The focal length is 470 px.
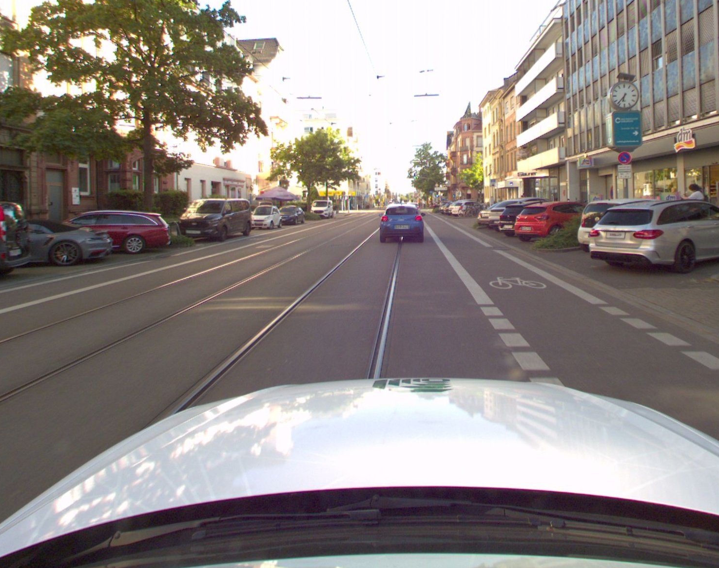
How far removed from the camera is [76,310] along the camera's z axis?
7816 millimetres

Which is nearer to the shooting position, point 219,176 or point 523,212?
point 523,212

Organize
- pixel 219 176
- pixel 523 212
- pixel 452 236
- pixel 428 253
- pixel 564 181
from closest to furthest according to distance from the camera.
pixel 428 253
pixel 523 212
pixel 452 236
pixel 564 181
pixel 219 176

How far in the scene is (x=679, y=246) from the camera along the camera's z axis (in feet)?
28.9

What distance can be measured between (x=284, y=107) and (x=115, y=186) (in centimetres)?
4181

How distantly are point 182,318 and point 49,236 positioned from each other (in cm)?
971

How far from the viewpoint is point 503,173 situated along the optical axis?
58.8m

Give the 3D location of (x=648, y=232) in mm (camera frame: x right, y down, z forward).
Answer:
(5649, -960, 8698)

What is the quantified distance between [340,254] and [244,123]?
29.2 feet

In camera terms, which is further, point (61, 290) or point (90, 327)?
point (61, 290)

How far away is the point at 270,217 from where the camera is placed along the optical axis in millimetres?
31332

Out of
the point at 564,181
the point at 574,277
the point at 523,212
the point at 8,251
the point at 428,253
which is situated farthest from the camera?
the point at 564,181

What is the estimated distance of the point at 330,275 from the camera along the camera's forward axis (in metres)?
10.3

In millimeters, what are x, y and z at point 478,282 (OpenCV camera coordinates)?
(2283, -41, 8942)

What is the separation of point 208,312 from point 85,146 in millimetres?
10758

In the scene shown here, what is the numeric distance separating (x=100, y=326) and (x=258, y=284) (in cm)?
304

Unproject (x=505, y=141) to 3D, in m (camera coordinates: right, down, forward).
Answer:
(18.47, -17.57, 56.06)

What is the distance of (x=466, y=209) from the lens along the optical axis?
41.1 m

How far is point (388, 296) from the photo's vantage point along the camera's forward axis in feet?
26.4

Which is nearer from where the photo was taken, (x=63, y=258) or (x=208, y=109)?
(x=63, y=258)

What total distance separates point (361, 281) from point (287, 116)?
53041mm

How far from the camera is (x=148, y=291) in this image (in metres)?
9.32

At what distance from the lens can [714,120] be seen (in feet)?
55.1
